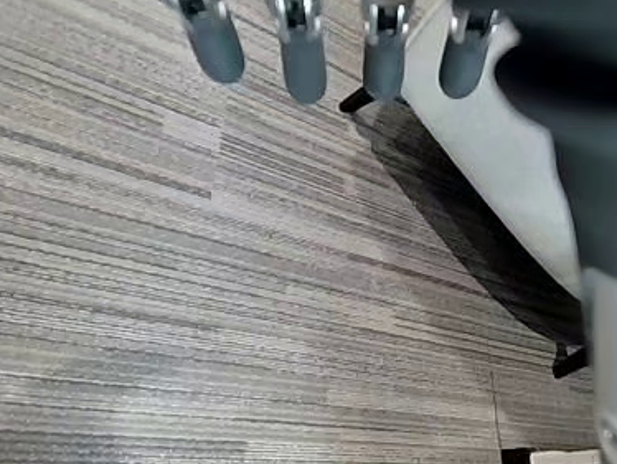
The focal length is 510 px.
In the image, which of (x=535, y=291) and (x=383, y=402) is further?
(x=535, y=291)

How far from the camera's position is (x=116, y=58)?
65.1 centimetres

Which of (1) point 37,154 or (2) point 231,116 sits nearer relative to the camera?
(1) point 37,154

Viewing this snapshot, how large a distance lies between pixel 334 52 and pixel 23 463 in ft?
2.302

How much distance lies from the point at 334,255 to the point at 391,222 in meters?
0.133

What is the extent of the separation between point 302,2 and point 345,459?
1.837 ft

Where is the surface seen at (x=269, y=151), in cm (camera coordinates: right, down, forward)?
(-5.0, -10.9, 72.4)

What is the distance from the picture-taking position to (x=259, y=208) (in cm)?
67.9

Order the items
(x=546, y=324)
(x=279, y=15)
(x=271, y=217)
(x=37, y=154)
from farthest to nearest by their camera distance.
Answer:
(x=546, y=324) → (x=271, y=217) → (x=37, y=154) → (x=279, y=15)

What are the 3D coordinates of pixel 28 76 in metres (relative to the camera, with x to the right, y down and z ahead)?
(-0.285, -0.158, 0.592)

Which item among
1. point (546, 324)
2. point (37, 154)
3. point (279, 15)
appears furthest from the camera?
point (546, 324)

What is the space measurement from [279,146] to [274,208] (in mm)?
98

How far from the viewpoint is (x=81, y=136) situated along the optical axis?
1.953ft

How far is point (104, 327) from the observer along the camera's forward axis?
0.528 m

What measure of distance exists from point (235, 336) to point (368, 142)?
1.305 ft

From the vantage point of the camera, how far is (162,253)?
1.928ft

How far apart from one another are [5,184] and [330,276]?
1.204 ft

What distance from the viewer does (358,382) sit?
650 mm

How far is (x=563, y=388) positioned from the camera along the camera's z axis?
2.807 feet

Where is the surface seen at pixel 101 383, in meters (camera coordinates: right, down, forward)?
(-0.193, 0.144, 0.505)

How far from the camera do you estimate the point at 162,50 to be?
2.268ft

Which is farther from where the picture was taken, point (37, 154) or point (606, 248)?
point (37, 154)

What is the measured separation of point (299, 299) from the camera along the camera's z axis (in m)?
0.654
